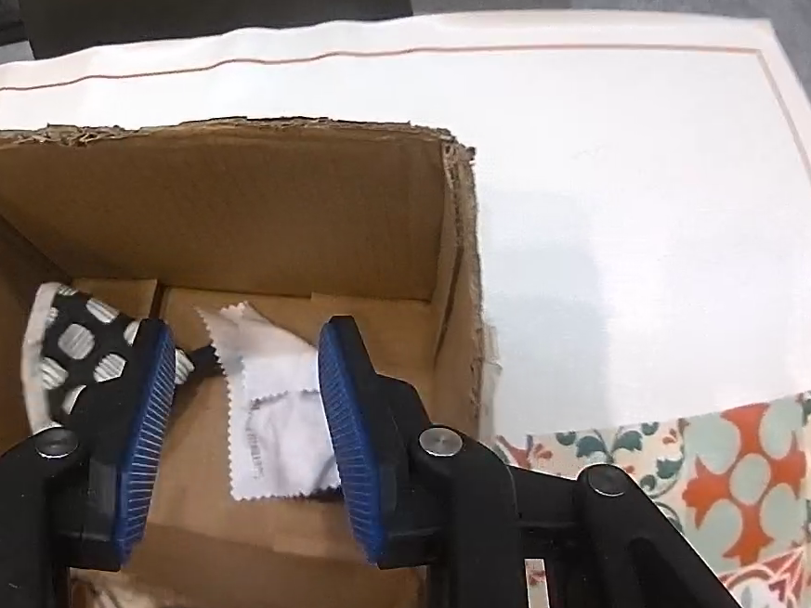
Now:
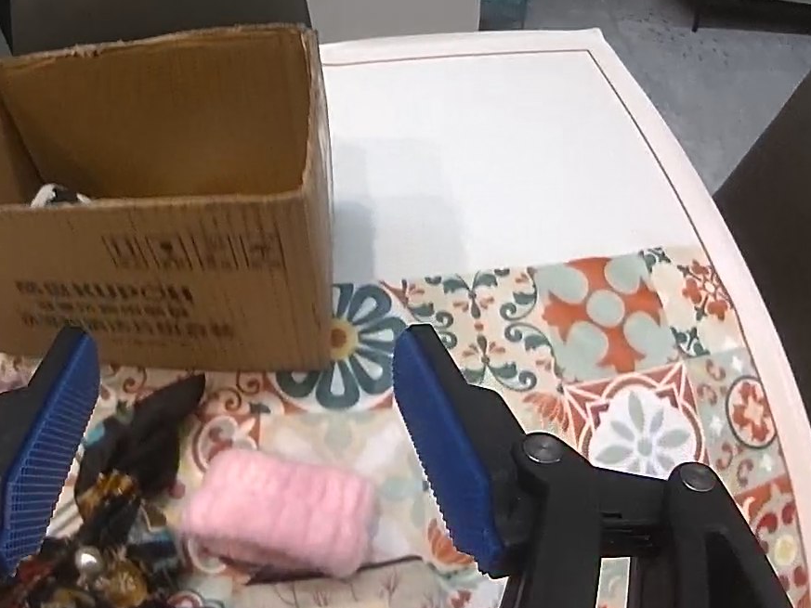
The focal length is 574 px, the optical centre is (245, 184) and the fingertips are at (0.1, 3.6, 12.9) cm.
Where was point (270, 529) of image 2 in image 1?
out of view
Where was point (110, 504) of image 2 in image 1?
out of view
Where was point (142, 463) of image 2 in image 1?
out of view
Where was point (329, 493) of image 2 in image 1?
out of view
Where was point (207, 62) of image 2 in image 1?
[277, 163]
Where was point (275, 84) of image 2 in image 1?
[392, 198]
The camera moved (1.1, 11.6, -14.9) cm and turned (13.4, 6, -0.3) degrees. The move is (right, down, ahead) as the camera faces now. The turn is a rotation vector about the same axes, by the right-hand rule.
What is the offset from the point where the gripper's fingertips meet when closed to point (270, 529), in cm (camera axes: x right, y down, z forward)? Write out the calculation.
Same point in image 1: out of view, so can't triangulate
Estimated depth: about 22.5 cm
Right of the camera: about 1.1 cm
Down from the camera: about 15.6 cm
Offset = (right, down, depth) - fingertips = (1.1, 15.6, 22.5) - (0.1, 3.6, 12.9) = (1.0, 12.0, 9.6) cm
Between the fingers? no
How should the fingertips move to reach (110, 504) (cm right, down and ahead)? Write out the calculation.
Same point in image 1: out of view, so can't triangulate
Estimated depth: about 26.6 cm
Right of the camera: about -7.2 cm
Down from the camera: about 17.1 cm
Offset = (right, down, depth) - fingertips = (-7.2, 17.1, 26.6) - (0.1, 3.6, 12.9) = (-7.3, 13.5, 13.7) cm
Between the fingers? no
